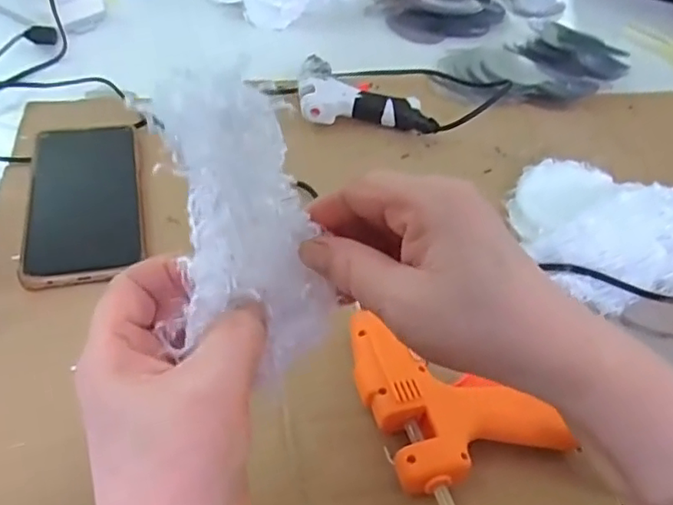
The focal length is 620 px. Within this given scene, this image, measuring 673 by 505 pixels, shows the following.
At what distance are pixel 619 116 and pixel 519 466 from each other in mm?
463

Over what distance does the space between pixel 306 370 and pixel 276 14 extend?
507mm

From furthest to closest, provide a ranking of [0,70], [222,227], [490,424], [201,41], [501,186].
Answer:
[201,41] → [0,70] → [501,186] → [490,424] → [222,227]

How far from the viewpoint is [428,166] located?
0.545m

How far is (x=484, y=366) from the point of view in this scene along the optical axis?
0.232 meters

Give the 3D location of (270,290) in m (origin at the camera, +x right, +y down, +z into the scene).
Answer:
(-0.028, 0.016, 0.263)

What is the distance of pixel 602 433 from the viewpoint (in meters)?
0.232

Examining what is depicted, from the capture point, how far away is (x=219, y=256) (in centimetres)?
24.3

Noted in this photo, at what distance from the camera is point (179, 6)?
73.8 cm

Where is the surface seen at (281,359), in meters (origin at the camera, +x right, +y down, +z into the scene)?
(-0.024, 0.046, 0.266)

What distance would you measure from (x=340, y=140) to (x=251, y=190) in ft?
1.059

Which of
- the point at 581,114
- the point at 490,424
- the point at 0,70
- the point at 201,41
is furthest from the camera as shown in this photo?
the point at 201,41

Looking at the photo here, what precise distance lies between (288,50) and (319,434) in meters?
0.507

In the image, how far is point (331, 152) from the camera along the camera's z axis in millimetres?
552

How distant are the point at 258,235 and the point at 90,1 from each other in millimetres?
575

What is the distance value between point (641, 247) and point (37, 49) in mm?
595

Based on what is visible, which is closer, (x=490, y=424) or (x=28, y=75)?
(x=490, y=424)

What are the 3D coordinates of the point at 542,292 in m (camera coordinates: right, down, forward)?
(0.077, 0.015, 0.231)

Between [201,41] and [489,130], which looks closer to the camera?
[489,130]

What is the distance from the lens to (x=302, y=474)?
32.4 cm

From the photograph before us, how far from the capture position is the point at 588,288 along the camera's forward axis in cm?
42.0

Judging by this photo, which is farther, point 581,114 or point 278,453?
point 581,114

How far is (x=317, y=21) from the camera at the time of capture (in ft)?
2.464
